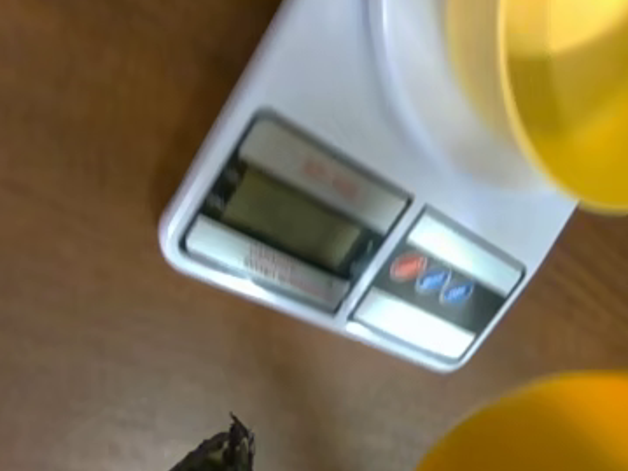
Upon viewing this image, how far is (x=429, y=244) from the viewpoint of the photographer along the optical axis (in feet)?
0.737

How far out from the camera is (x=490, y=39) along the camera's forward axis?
13.9 centimetres

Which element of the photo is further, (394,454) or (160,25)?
(394,454)

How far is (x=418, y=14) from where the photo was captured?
0.176m

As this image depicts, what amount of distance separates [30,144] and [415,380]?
18.9 cm

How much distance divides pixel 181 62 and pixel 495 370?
0.699 feet

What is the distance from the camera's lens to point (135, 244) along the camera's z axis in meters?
0.207

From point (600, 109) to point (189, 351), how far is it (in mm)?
183

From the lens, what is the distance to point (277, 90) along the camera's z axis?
0.184 m

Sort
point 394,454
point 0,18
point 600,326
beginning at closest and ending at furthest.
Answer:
point 0,18 < point 394,454 < point 600,326

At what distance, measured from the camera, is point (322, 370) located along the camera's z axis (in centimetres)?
25.2

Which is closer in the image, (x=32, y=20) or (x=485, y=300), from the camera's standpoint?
(x=32, y=20)

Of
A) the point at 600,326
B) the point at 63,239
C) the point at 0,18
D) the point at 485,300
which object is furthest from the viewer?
the point at 600,326

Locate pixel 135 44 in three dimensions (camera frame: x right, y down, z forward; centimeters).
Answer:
(-5.4, -5.9, 18.8)

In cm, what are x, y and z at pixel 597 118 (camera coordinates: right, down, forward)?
(10.7, -4.4, 20.4)

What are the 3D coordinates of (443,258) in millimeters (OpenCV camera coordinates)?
(54, 9, 230)

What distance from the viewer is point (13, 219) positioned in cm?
19.2

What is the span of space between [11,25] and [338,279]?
0.129 metres

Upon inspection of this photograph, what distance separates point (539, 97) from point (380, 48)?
0.061m

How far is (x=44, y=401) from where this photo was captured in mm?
214

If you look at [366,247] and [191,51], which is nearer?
[191,51]

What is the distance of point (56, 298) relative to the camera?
0.204m
